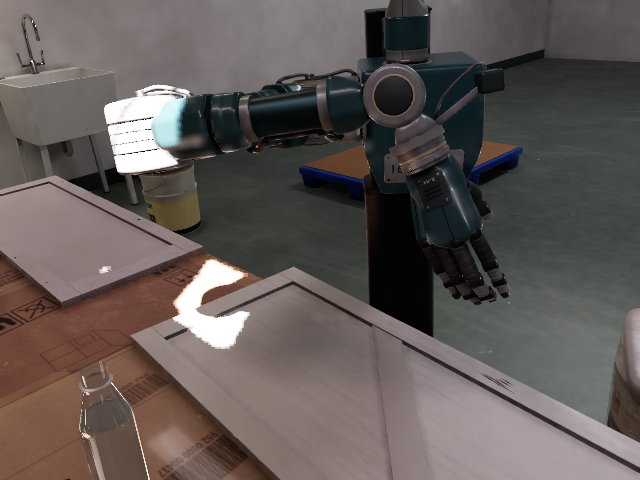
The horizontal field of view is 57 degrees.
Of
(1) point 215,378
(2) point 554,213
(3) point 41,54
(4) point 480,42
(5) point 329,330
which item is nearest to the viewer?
(1) point 215,378

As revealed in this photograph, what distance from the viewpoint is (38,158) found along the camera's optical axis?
398.9 cm

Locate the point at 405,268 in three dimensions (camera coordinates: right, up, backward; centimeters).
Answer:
(18.3, -6.1, -127.1)

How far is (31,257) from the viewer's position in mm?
1380

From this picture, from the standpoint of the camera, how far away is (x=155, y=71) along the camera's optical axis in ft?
14.505

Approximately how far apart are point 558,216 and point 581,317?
1.072 meters

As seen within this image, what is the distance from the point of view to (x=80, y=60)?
13.193 ft

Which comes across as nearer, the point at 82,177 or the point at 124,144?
the point at 124,144

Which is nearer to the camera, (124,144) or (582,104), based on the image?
(124,144)

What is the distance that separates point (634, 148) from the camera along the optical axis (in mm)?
4352

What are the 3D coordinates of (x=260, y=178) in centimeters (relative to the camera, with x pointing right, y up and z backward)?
(-43.0, 44.4, -429.8)

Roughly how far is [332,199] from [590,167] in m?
1.784

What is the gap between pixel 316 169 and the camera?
3955 mm

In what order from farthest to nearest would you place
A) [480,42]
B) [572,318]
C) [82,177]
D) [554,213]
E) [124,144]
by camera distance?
[480,42], [82,177], [554,213], [572,318], [124,144]

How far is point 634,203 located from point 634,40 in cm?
533.6

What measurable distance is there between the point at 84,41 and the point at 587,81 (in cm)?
539.0

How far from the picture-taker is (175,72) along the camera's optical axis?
4.538 meters

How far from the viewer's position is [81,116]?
11.578 feet

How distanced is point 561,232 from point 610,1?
6.031m

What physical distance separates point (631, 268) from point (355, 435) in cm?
236.8

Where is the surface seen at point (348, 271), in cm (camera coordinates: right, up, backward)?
(13.8, -15.2, -287.5)

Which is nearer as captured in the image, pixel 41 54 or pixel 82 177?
pixel 41 54

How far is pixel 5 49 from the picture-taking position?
12.099 ft
